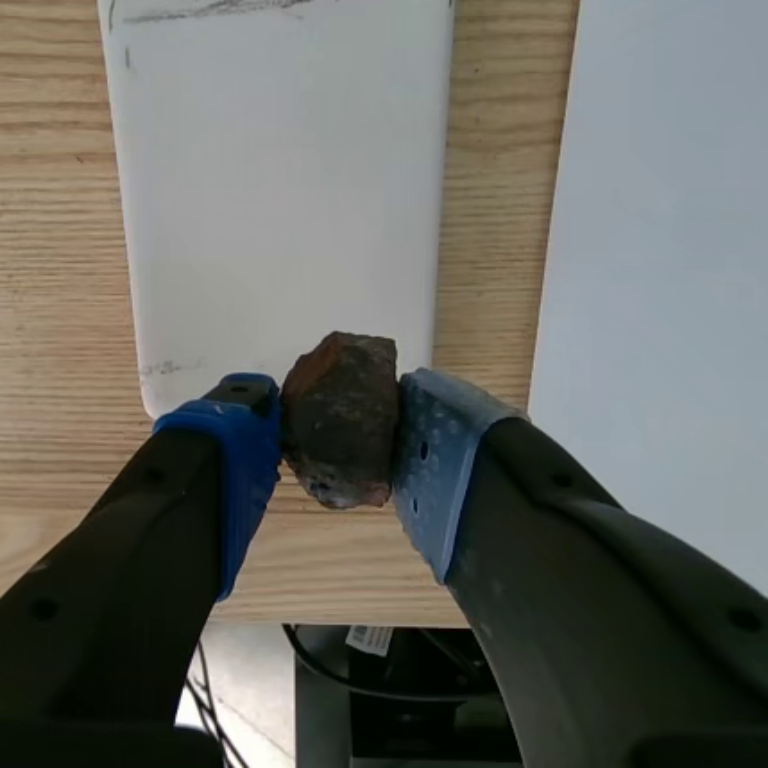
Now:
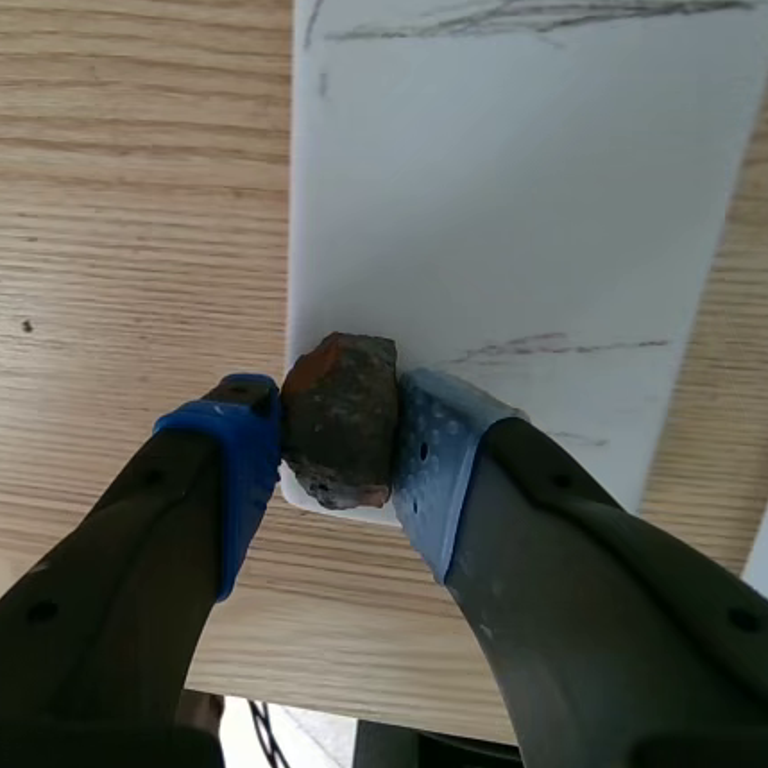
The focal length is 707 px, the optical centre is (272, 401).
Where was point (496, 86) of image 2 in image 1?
[258, 51]
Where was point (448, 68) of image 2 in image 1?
[220, 40]
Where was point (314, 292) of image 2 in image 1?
[144, 229]
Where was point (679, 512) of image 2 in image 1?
hidden
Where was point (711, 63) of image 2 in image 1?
[409, 24]
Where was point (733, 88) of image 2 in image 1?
[428, 42]
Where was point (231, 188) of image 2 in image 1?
[74, 155]
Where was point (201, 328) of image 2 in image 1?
[64, 278]
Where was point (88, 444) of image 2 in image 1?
out of view
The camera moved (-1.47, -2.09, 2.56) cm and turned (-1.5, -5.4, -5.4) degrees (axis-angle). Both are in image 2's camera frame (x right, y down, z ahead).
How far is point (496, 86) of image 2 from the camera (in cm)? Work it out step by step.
Same point in image 1: (258, 51)
Lens distortion: small
With the camera's turn undone = (258, 51) rotated by (1.5, 5.4, 5.4) degrees = (359, 29)
Disparity in x = 359 - 496 = -137 px
Pixels from centre = 359 - 272 = 87 px
Depth = (focal length * move right - pixels from centre * move ahead) / disparity = (707 * (-1.47) - 87 * 2.56) / (-137) = (-1039.29 - 222.72) / (-137) = -1262.01 / (-137) = 9.2 cm
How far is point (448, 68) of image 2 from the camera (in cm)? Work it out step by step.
Same point in image 1: (220, 40)
Lens distortion: small
With the camera's turn undone = (220, 40) rotated by (1.5, 5.4, 5.4) degrees = (322, 16)
Disparity in x = 322 - 448 = -126 px
Pixels from centre = 322 - 272 = 50 px
Depth = (focal length * move right - pixels from centre * move ahead) / disparity = (707 * (-1.47) - 50 * 2.56) / (-126) = (-1039.29 - 128) / (-126) = -1167.29 / (-126) = 9.3 cm
